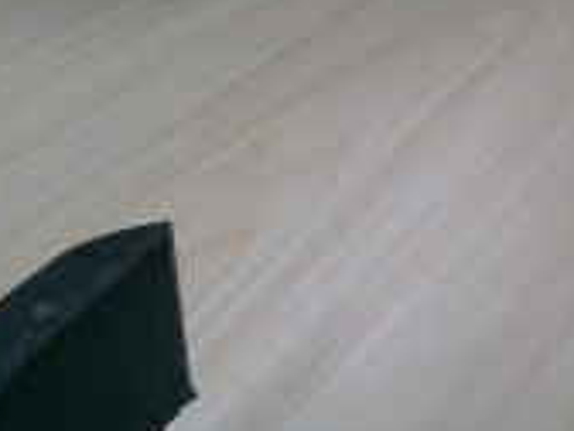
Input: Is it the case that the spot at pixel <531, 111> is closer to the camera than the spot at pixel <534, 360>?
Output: nope
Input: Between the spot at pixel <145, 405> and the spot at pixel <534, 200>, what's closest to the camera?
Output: spot at pixel <145, 405>
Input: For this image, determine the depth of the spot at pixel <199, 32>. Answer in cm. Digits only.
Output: 29
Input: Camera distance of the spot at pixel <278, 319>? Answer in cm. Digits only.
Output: 19
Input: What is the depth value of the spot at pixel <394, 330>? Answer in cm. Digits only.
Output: 18
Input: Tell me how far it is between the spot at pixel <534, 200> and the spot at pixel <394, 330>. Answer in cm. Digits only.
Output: 6
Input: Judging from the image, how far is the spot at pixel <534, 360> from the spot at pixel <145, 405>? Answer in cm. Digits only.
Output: 10
